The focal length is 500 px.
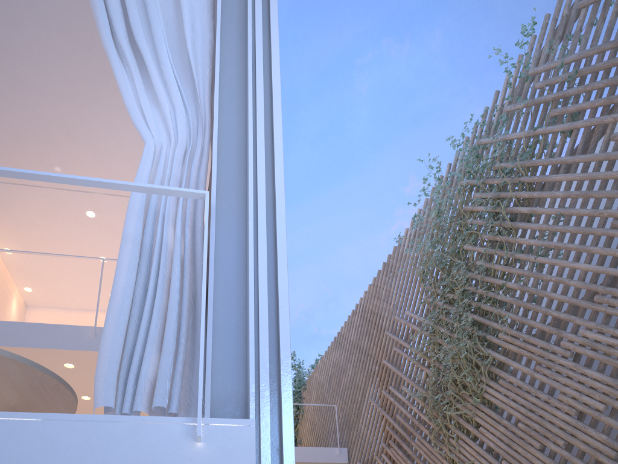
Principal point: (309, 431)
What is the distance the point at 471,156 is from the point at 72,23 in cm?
240

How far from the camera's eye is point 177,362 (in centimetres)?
102

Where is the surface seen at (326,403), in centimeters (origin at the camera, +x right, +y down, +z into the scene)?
(21, -34, 597)

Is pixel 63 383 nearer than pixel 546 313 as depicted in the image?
Yes

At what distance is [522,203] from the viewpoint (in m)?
2.86

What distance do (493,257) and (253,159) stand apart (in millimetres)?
2404

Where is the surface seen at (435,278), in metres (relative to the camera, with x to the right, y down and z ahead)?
(0.91, -1.10, 3.57)

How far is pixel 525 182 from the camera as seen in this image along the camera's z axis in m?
2.76

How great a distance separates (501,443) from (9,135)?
131 inches

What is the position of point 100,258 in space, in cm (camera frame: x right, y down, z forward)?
(-128, -106, 305)

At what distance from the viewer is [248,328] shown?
981mm

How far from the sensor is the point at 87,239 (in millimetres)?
3629

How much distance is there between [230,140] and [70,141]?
90.2 inches

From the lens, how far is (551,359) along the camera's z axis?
250 centimetres

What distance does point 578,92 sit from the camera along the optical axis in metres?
2.44

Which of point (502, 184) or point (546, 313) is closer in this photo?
point (546, 313)

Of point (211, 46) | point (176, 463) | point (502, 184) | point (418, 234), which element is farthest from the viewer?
point (418, 234)

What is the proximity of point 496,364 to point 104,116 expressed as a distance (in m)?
2.63

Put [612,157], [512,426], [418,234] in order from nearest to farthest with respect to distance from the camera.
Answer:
[612,157] → [512,426] → [418,234]

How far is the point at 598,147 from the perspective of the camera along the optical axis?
397cm

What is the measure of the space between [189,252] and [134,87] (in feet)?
1.79

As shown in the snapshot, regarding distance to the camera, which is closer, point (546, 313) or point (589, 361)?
point (589, 361)

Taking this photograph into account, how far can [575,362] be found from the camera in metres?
2.43
